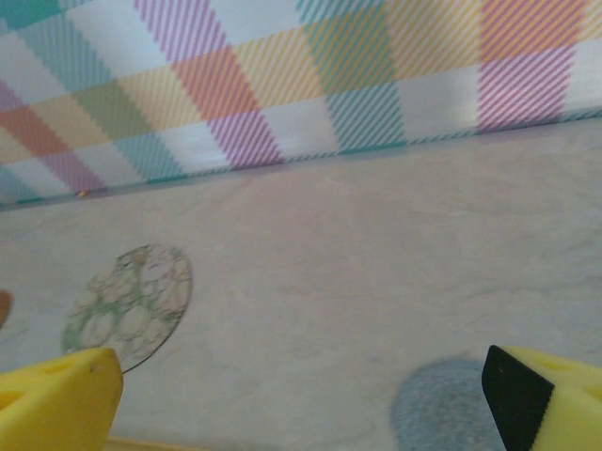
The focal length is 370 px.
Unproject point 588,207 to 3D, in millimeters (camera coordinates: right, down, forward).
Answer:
(272, -18, 341)

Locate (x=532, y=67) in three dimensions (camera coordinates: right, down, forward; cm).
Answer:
(25.2, -17.1, 39.0)

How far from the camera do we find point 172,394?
36.4 cm

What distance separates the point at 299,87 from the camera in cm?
45.3

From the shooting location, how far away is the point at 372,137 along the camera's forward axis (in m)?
0.492

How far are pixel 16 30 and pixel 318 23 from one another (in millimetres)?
379

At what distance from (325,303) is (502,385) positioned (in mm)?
287

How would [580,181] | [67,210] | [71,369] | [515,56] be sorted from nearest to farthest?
[71,369] → [580,181] → [515,56] → [67,210]

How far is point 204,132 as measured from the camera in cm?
53.4

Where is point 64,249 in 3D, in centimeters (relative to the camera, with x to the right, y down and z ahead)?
(-36.7, 3.6, 57.9)

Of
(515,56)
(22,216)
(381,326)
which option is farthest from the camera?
(22,216)

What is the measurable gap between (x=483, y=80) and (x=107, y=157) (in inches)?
22.06

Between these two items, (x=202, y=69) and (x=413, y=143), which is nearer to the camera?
(x=202, y=69)

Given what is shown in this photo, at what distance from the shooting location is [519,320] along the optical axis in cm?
30.1

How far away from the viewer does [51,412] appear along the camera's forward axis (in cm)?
6.7

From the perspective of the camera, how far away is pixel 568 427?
0.212 ft

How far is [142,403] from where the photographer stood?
1.209 ft

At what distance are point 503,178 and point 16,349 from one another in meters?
0.627

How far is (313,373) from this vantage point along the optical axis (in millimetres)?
331

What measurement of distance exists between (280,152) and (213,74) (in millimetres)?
140

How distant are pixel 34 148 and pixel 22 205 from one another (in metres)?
0.189

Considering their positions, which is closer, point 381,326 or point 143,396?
point 381,326
